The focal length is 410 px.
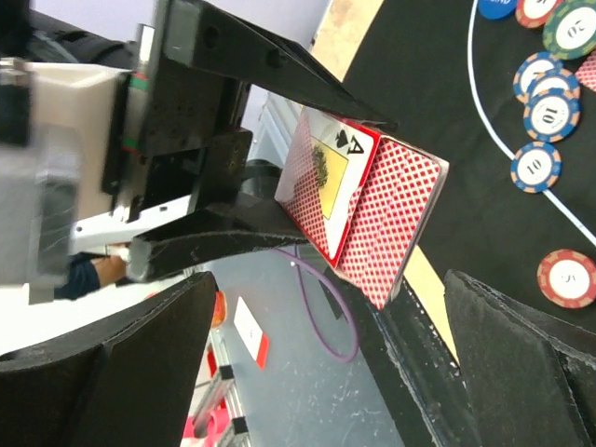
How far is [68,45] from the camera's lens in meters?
0.20

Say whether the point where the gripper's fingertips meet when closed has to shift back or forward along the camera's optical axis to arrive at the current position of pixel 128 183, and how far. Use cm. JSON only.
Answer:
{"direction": "forward", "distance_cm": 2.5}

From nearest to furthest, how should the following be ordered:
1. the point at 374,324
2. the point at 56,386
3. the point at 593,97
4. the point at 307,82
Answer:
1. the point at 56,386
2. the point at 307,82
3. the point at 593,97
4. the point at 374,324

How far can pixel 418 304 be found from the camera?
0.41 meters

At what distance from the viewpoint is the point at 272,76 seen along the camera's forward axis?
6.85 inches

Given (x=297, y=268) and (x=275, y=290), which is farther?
(x=275, y=290)

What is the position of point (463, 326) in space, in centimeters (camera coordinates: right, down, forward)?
(5.2, 3.2, 12.3)

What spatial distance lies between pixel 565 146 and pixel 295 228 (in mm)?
216

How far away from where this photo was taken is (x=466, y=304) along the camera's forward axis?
121mm

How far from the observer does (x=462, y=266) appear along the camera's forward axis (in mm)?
362

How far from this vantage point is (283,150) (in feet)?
2.18

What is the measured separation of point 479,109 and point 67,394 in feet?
1.21

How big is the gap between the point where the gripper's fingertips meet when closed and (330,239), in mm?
50

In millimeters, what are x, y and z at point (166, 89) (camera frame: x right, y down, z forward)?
(-50, -51, 159)

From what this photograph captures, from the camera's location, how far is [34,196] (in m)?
0.11

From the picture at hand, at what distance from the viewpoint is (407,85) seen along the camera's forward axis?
0.43 m

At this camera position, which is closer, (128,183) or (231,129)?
(128,183)

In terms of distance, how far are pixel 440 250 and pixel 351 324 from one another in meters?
0.16

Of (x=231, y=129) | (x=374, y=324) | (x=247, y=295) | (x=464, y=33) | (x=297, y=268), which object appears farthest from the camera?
(x=247, y=295)

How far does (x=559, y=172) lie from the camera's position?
285 millimetres

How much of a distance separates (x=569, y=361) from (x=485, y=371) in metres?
0.04

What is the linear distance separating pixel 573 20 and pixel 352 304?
0.35 m

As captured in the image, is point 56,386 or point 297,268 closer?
point 56,386

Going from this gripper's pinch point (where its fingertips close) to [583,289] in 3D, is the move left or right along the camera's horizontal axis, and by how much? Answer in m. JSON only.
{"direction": "right", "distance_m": 0.184}

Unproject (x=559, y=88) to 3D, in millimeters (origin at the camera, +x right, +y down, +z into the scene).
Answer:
(191, -99, 280)

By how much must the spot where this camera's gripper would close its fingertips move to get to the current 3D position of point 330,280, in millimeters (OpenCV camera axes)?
(33, 48, 391)

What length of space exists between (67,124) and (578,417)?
161 mm
